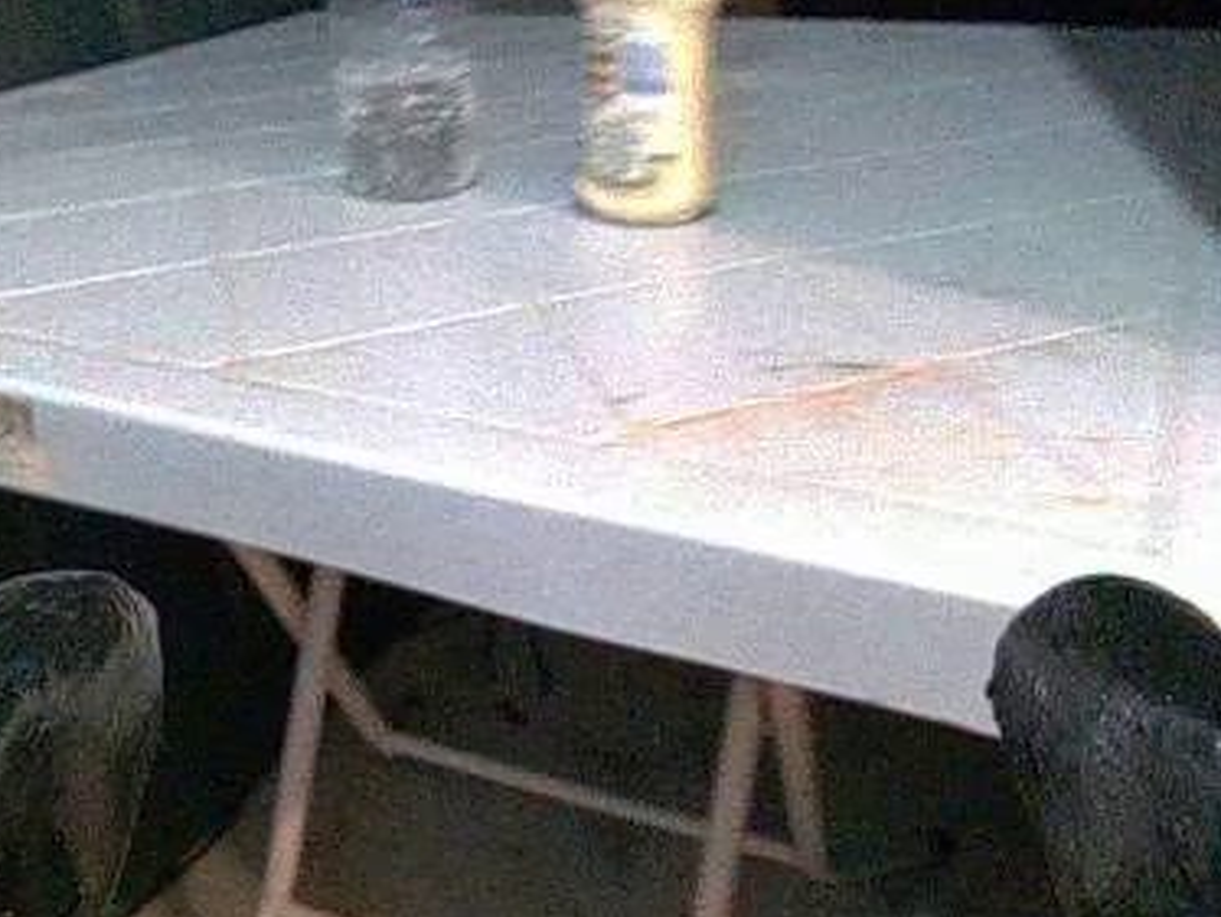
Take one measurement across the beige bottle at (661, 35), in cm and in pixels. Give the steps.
Real span ~ 4.8 cm
Opposite edges: (585, 34), (712, 36)
Span in pixels = sqrt((712 - 585)**2 + (36 - 34)**2) = 127 px
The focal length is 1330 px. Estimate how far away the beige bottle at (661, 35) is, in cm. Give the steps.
Depth = focal length * real span / span in pixels = 1330 * 4.8 / 127 = 50.3 cm
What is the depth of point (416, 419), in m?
0.364
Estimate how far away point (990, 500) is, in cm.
31.2
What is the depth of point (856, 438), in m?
0.341
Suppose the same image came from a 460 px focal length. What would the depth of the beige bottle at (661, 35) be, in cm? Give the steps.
Depth = focal length * real span / span in pixels = 460 * 4.8 / 127 = 17.4 cm
